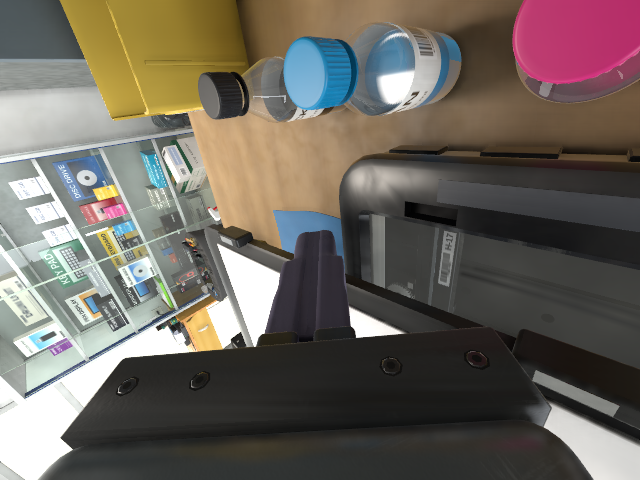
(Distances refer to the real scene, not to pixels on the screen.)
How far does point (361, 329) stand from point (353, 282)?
0.091 feet

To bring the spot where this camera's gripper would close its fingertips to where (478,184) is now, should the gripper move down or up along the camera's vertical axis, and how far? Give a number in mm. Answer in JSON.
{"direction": "up", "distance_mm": 39}

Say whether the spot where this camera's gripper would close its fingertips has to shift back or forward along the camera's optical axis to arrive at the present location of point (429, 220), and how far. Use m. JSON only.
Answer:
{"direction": "forward", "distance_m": 0.031}

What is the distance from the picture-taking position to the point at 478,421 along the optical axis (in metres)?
0.048

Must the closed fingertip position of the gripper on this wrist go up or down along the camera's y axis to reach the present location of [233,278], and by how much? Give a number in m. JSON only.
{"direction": "down", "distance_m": 0.031}

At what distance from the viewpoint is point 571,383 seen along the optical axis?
0.078 meters

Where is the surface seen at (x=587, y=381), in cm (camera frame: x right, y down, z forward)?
(7.8, 4.1, 7.7)

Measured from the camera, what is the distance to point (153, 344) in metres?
2.550

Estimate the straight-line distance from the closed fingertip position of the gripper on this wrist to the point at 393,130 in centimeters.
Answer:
13.7

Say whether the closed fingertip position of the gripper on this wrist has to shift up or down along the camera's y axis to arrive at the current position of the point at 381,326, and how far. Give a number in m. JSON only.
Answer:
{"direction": "down", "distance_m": 0.037}

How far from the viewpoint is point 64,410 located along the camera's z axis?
215.2 centimetres

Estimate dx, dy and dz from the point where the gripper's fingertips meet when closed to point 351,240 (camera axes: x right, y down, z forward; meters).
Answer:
(0.030, -0.007, 0.090)

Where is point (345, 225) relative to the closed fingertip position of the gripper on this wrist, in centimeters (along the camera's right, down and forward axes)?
(2.4, -2.0, 8.7)

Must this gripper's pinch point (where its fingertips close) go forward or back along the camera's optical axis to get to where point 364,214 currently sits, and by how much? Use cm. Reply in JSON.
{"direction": "forward", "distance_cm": 7.2}

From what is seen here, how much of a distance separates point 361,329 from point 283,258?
70 mm

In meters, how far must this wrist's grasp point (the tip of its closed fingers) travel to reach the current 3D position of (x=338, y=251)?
0.182

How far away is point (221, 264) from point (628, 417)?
278 millimetres

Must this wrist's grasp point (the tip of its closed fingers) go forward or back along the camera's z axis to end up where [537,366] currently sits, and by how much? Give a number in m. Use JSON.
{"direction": "back", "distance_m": 0.070}

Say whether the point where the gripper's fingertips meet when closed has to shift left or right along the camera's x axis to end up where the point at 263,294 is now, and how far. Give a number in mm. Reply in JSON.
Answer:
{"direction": "left", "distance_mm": 48}

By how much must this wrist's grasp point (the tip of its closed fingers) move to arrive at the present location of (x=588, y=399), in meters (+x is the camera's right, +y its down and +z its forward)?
(0.079, 0.039, -0.077)
